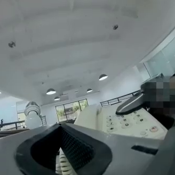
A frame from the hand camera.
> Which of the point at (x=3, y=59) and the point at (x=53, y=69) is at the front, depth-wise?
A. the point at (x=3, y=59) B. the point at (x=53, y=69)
A
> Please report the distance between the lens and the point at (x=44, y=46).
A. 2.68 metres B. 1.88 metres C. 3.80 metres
A
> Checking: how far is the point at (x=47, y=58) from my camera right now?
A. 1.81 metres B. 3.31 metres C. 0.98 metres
B
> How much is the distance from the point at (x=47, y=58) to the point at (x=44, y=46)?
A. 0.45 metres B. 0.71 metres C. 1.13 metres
B
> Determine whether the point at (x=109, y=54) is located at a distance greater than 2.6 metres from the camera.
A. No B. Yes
B
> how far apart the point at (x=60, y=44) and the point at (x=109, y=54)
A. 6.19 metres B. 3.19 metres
B
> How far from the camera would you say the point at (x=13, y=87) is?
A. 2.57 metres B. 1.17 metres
A
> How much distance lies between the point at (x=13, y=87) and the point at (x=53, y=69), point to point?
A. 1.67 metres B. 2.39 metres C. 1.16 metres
B
